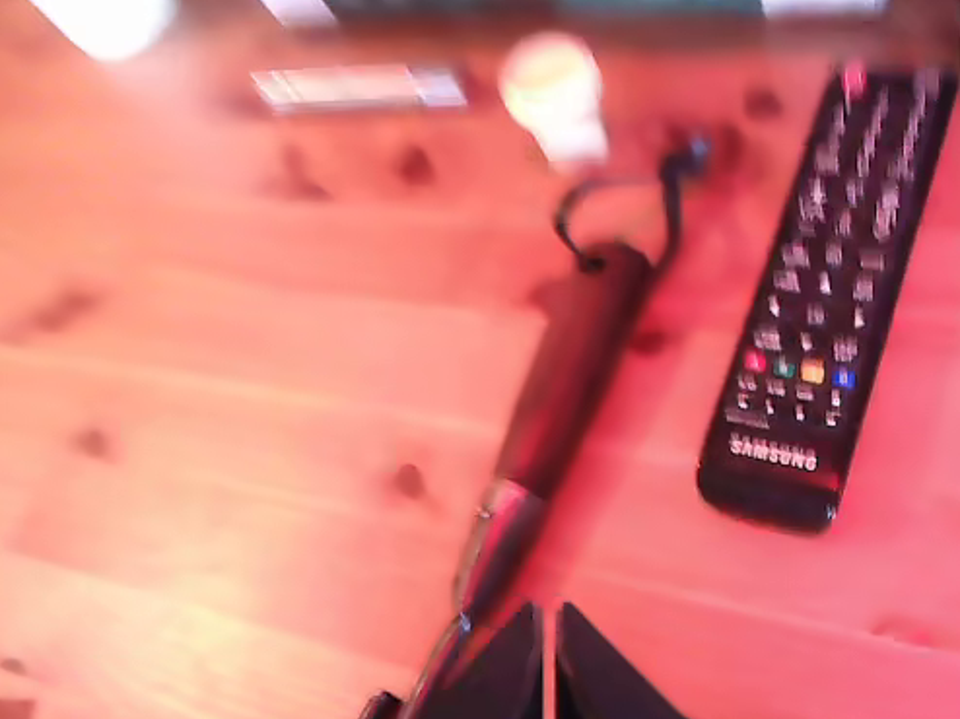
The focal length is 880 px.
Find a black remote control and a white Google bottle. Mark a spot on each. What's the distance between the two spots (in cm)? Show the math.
Black remote control: at (778, 451), depth ~ 27.4 cm
White Google bottle: at (113, 14), depth ~ 51.3 cm
Difference across the image ~ 40.4 cm
Depth difference = 51.3 - 27.4 = 23.9 cm
Distance = sqrt(difference across the image**2 + depth difference**2) = sqrt(40.4**2 + 23.9**2) = 46.9 cm
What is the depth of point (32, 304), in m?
0.456
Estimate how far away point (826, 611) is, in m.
0.274
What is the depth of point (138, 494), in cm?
38.1
